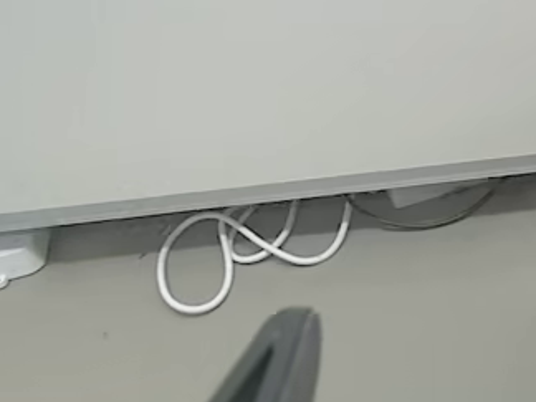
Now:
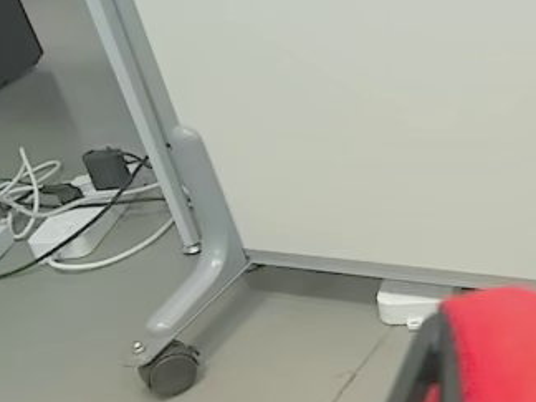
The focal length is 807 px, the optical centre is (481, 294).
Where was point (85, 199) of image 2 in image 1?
out of view
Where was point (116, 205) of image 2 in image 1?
out of view
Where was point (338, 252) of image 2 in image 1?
out of view
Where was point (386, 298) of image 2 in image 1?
out of view
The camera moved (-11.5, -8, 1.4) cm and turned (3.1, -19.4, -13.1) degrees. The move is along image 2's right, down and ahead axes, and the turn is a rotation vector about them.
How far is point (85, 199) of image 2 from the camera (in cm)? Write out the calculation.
In image 1: out of view, so can't triangulate
Depth by eye ≈ 129.0 cm
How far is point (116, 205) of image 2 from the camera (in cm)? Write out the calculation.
In image 1: out of view, so can't triangulate
Depth by eye ≈ 129.2 cm
